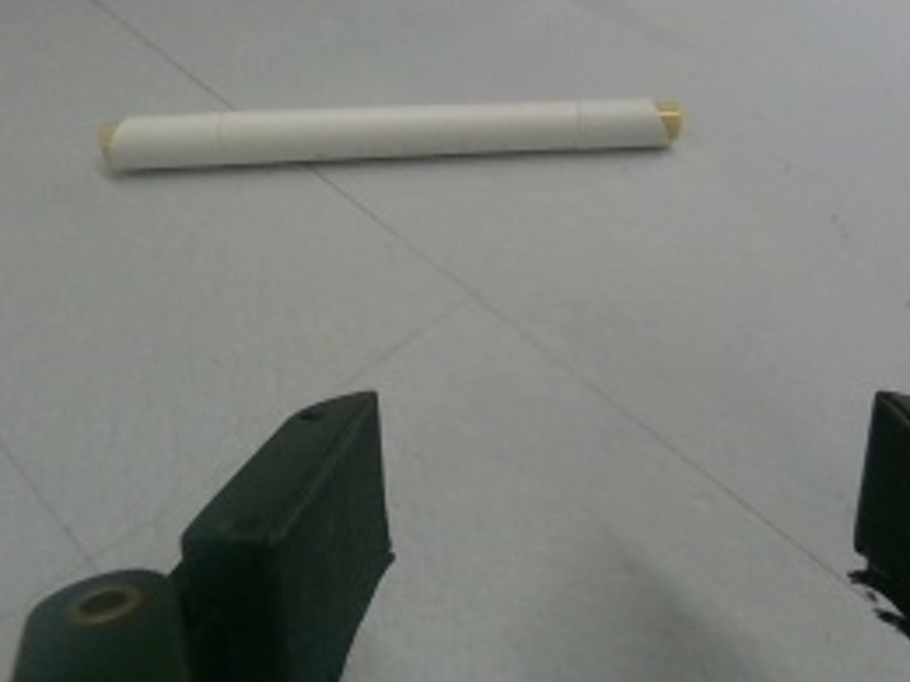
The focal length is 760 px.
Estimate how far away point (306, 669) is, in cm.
7.3
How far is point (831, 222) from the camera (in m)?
0.200
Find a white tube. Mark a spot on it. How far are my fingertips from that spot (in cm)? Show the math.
Where the fingertips would meet: at (615, 445), depth ≈ 11.2 cm
White tube: at (239, 138), depth ≈ 18.9 cm
Forward = object depth − fingertip depth = 18.9 − 11.2 = 7.7 cm
Right of the fingertips ≈ -8.8 cm
Down from the fingertips ≈ -7.2 cm
Straight-line distance = √(forward² + right² + down²) = √(7.7² + (-8.8)² + (-7.2)²) = 13.7 cm
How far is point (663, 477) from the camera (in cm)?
15.1
